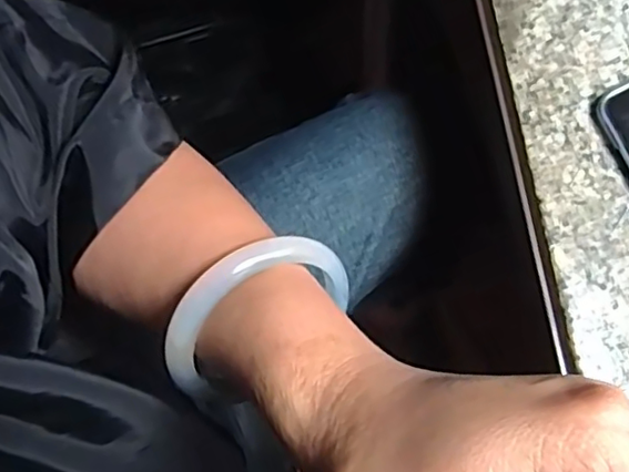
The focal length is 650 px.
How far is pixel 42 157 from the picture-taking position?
10.08 inches

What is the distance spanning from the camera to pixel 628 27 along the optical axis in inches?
13.86

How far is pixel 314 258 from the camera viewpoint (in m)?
0.23

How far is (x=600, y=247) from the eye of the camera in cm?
32.3

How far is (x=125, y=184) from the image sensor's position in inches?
10.00

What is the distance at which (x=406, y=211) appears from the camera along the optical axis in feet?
1.55

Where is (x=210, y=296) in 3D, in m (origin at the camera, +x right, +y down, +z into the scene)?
(-0.033, 0.020, 0.218)

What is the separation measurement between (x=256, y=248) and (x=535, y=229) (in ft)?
0.58

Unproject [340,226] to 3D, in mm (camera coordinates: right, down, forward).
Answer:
(19, -6, 459)

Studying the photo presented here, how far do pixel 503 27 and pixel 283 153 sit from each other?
7.04 inches

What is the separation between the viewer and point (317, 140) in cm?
47.2

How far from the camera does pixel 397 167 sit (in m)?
0.46

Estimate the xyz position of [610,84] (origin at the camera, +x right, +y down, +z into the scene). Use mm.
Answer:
(163, -83, 344)

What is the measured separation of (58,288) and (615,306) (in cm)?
25.7

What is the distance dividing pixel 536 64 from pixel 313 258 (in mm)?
196

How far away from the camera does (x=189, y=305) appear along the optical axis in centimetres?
21.9

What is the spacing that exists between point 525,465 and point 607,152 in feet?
0.82

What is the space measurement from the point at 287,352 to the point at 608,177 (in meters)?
0.23
